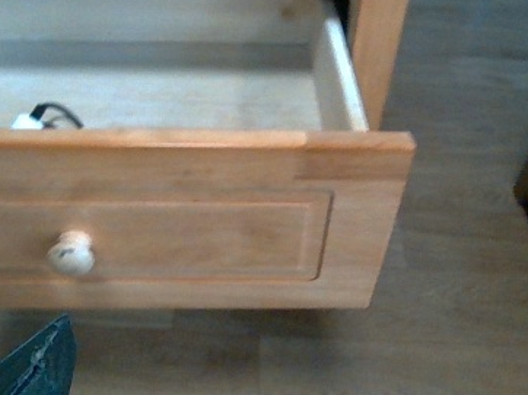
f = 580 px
**Question:** Estimate the left/right move needed to align the gripper with the round knob at (72,257). Tell me briefly.
**Answer:** Maybe 10.8 centimeters left.

**Question:** Tool tip moves 40 centimeters along its heading. Still short of the round knob at (72,257) afterwards?
**Answer:** no

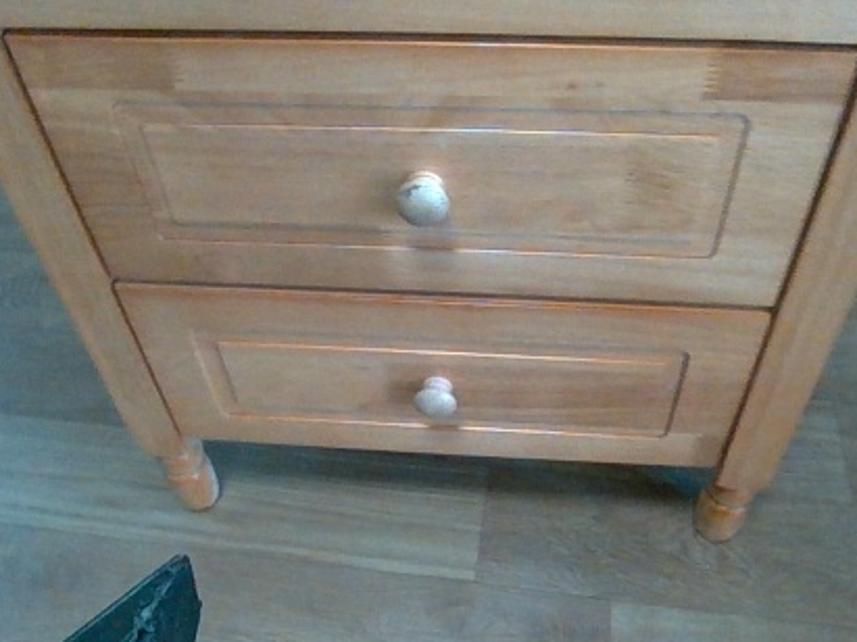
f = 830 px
**Question:** Estimate the left/right move needed to align the gripper with the round knob at (424,203). Tell me briefly.
**Answer:** Maybe 2.4 centimeters left.

**Question:** Tool tip moves 50 centimeters along its heading. Still short of the round knob at (424,203) afterwards?
**Answer:** no

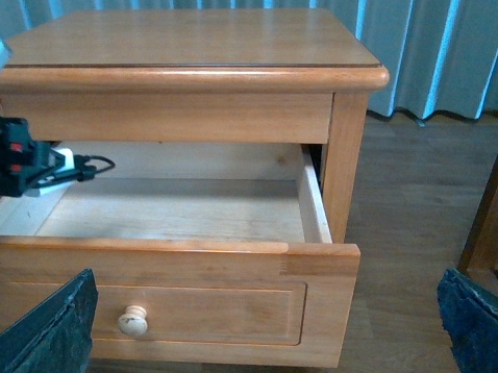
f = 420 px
**Question:** Estimate the left/right move needed to align the gripper with the round knob at (133,324). Tell me briefly.
**Answer:** Maybe 8.5 centimeters left.

**Question:** Tool tip moves 20 centimeters along its heading. Still short of the round knob at (133,324) afterwards?
**Answer:** no

